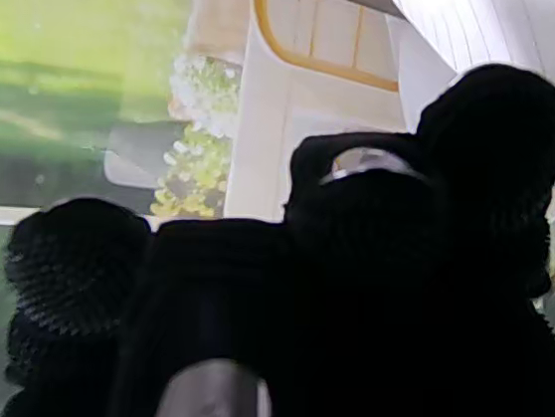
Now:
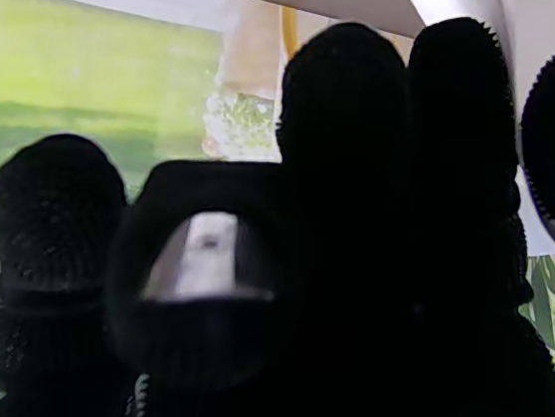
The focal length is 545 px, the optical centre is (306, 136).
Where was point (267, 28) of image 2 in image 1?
out of view
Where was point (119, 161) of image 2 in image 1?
[81, 121]
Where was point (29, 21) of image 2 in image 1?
out of view
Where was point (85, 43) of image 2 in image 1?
out of view
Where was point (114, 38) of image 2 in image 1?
out of view
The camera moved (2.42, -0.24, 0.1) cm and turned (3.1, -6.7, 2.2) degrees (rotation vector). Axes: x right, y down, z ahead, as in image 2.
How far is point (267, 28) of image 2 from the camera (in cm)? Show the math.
In image 1: out of view, so can't triangulate
Depth by eye ≈ 45.8 cm
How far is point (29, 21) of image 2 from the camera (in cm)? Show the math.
In image 1: out of view, so can't triangulate
Depth by eye ≈ 37.9 cm
